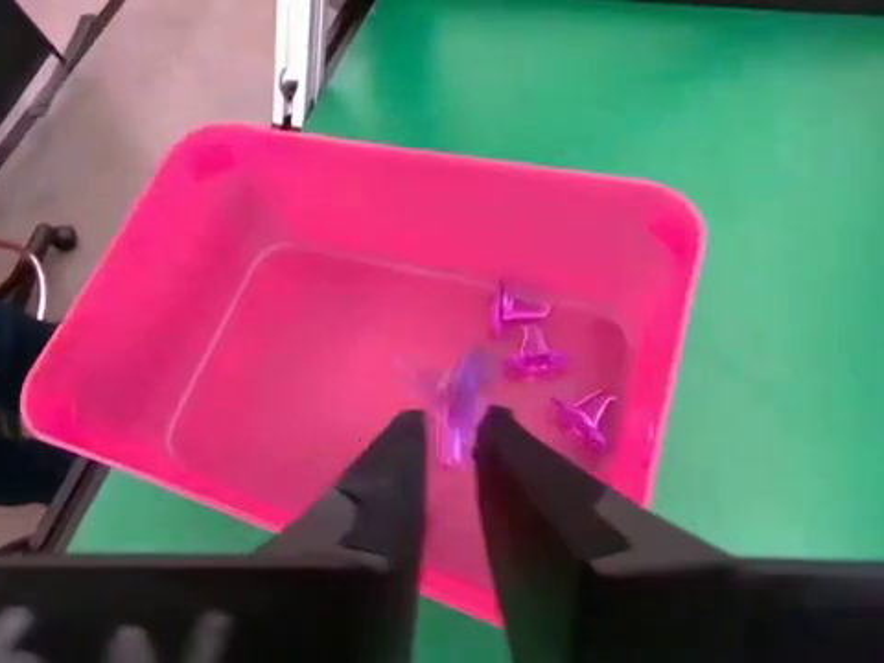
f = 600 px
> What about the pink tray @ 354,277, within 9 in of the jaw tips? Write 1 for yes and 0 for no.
1
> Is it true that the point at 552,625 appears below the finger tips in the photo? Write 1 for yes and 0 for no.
1.
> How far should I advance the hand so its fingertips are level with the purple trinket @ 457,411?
9.6 cm along the approach axis.
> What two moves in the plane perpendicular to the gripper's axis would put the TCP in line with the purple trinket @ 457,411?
Move the gripper 1.4 cm to the right and 4.6 cm down.
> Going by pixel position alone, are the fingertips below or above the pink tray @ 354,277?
The fingertips appear below the pink tray @ 354,277 in the camera image.
